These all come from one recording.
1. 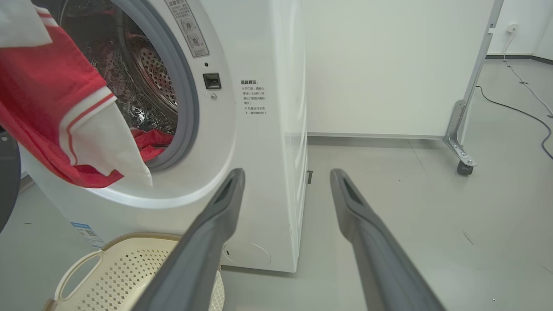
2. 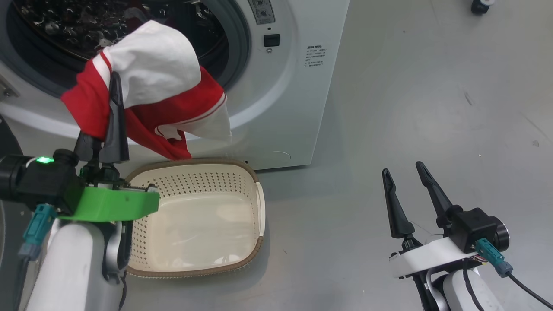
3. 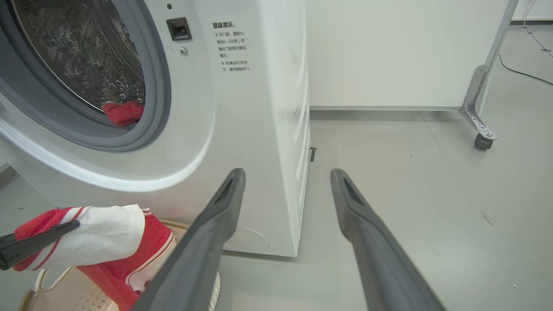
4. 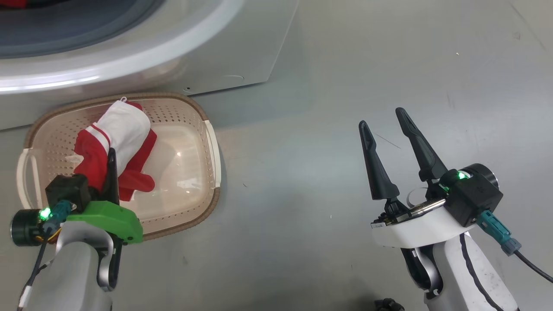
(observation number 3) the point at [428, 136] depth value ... 76.3 cm
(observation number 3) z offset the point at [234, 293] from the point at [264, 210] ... 5.9 cm
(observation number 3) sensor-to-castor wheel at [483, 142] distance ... 65.3 cm
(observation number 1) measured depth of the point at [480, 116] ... 112.6 cm
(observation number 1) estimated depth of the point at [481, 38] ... 66.7 cm
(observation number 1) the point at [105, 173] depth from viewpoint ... 27.3 cm
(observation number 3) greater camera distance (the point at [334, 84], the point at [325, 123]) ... the point at [325, 123]
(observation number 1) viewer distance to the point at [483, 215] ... 58.1 cm
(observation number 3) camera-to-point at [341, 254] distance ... 45.7 cm
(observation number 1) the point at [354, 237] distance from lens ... 8.1 cm
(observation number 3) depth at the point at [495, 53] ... 64.1 cm
